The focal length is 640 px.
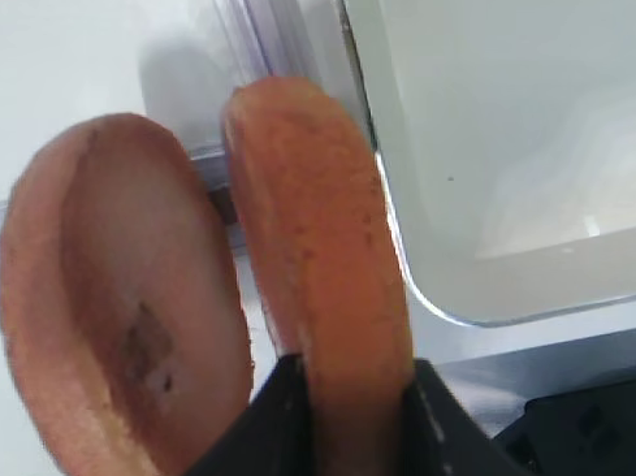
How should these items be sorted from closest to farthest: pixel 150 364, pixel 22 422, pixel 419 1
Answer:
1. pixel 150 364
2. pixel 419 1
3. pixel 22 422

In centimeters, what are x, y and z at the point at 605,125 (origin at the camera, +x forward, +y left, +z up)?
(18.8, -8.6, 3.4)

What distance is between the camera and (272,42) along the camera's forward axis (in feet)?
0.587

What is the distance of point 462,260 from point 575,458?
272 mm

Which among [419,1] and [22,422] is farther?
[22,422]

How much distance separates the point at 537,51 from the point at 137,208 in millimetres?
117

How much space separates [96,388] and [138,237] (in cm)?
3.7

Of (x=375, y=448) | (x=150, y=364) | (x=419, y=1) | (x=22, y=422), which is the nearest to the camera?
(x=375, y=448)

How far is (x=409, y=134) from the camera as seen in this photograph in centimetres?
19.1

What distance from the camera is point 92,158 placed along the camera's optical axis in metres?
0.135

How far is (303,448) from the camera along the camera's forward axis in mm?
99

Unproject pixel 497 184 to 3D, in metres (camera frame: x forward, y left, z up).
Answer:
(0.199, -0.057, 0.017)

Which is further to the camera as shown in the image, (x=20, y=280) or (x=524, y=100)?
(x=524, y=100)

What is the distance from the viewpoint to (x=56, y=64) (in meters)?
0.185

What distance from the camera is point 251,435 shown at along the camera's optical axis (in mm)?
88

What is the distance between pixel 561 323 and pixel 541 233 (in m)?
0.039

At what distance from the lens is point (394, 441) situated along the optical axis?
0.340 feet

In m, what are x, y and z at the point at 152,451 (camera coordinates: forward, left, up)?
(0.129, 0.032, -0.042)

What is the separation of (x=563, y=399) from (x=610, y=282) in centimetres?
33.7

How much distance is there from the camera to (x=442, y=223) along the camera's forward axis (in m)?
0.206

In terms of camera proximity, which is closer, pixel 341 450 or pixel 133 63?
pixel 341 450

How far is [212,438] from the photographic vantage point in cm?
15.4

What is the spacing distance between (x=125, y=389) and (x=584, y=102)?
147 millimetres
